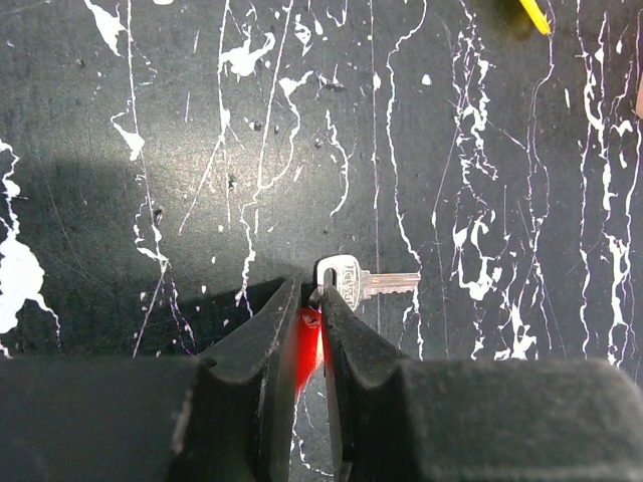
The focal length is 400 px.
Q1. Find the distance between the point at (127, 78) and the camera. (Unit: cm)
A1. It's roughly 12.0cm from the lens.

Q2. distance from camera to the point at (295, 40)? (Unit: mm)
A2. I'd say 143mm.

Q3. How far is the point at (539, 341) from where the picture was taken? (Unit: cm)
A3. Roughly 22.5cm.

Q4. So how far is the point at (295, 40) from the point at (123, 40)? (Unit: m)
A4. I get 0.058m.

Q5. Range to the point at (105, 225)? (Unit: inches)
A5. It's roughly 4.8in from the lens.

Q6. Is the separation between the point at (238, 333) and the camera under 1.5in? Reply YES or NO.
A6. NO

